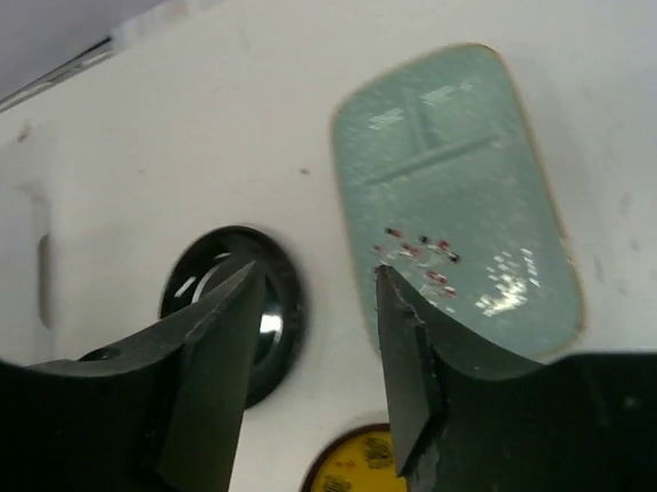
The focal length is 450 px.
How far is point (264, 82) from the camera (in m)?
0.422
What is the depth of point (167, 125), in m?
0.474
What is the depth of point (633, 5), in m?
0.286
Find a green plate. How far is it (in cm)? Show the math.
Pixel: (448, 204)
Edges: (352, 247), (546, 186)
Size in pixels = sqrt((546 - 352)^2 + (247 - 186)^2) = 203 px
Real size: about 13.7 cm
Distance = focal length * real size / size in pixels = 450 * 13.7 / 203 = 30.4 cm
